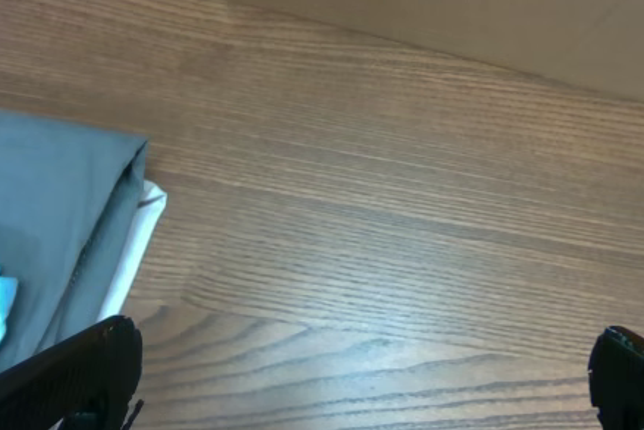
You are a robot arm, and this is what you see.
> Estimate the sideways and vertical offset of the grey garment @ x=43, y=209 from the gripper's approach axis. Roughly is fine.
Move the gripper 6 inches to the left and 2 inches down.
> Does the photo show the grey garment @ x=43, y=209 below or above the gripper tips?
The grey garment @ x=43, y=209 appears above the gripper tips in the photo.
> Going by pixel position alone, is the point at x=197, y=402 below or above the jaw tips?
In the 2D image, the point at x=197, y=402 is below the jaw tips.
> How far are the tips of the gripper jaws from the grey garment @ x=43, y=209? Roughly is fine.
The grey garment is 9 inches away.
